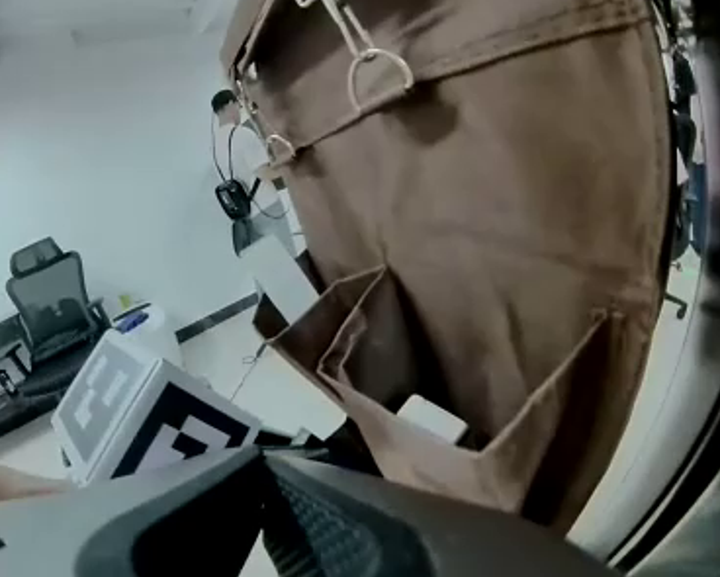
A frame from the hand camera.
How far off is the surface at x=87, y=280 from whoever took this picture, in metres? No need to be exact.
1.45 m
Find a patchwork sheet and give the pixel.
This photo doesn't show any patchwork sheet.
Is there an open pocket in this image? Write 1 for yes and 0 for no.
1
